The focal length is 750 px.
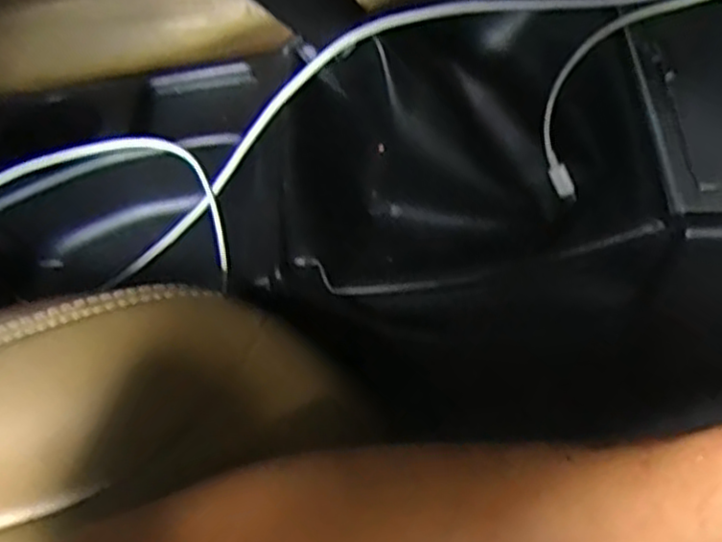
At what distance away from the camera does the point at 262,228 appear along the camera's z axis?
45.8cm

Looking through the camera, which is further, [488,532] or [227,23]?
[227,23]

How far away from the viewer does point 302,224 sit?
44.7 centimetres

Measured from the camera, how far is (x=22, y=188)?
0.501 meters

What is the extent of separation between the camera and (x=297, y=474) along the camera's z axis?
29.2 centimetres

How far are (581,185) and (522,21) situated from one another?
0.125 metres

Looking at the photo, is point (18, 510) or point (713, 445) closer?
point (713, 445)

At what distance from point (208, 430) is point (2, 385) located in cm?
11.1

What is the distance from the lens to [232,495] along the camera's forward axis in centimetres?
29.0

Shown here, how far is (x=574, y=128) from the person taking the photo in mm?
454

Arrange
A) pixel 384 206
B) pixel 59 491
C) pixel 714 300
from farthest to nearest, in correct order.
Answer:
pixel 384 206, pixel 714 300, pixel 59 491

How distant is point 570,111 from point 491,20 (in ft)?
0.261

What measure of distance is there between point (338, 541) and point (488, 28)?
33.6 cm

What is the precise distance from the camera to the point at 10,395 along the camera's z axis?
1.284ft

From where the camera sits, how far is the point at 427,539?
0.280m

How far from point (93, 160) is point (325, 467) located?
303 millimetres

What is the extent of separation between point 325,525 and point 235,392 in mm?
119

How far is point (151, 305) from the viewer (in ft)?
1.331

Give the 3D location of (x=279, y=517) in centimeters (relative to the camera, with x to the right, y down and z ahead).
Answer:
(-3.0, 9.2, 28.0)

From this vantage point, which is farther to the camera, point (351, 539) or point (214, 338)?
point (214, 338)

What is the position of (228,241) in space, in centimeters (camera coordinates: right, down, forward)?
(-8.2, -1.8, 47.5)

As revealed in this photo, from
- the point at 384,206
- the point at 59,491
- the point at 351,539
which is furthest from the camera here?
the point at 384,206

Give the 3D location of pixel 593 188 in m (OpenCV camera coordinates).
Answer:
(0.137, -0.049, 0.431)
